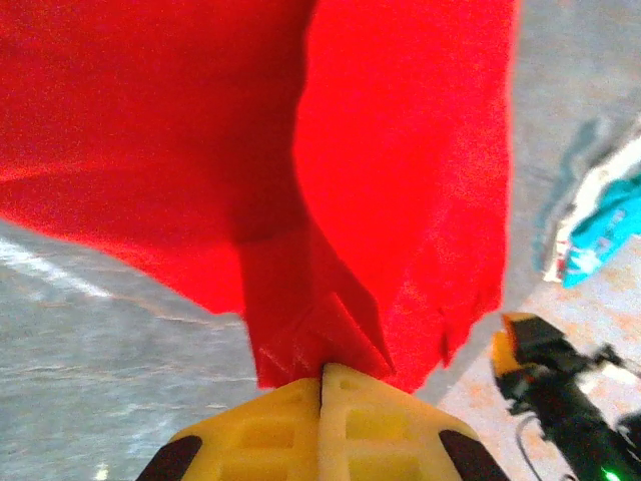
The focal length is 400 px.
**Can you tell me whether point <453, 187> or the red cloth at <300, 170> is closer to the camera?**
The red cloth at <300, 170>, by the look of it.

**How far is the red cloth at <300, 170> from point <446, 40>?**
It comes to 11.2 centimeters.

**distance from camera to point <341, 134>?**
The camera is 20.4 centimeters from point <341, 134>.

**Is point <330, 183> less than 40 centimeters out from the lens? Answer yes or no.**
Yes

